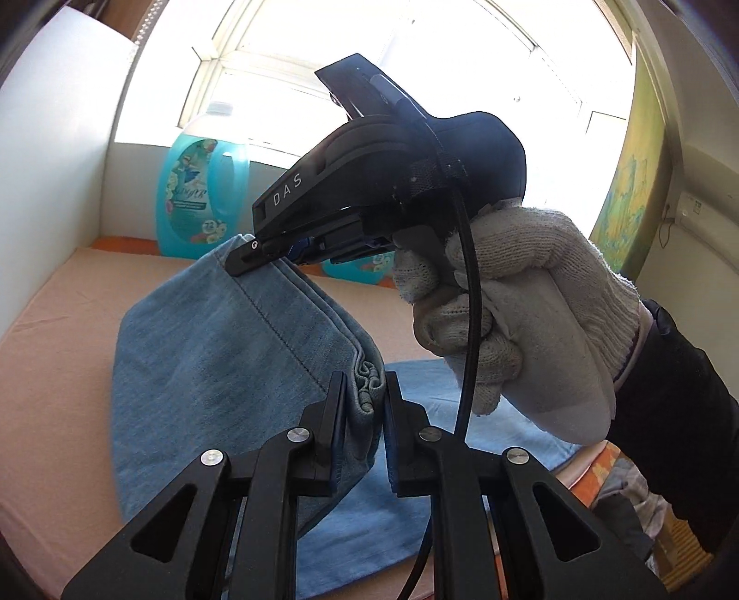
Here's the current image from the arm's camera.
Quick one: depth of the point at (294, 273)?
140 millimeters, roughly.
Guess how far the point at (277, 164) is from the lens.
That's 425 millimeters.
Which one's further back, the point at (201, 117) or the point at (164, 370)?
That would be the point at (201, 117).
What's the depth to the point at (360, 410)?
Somewhere near 102 millimeters.
Give me the range from the camera to the point at (249, 395).
Approximately 127 millimeters.
distance from the point at (263, 425) to the point at (294, 273)?
About 77 millimeters apart.
Guess how far the point at (263, 425) is from the lens.
Depth: 121 millimeters.
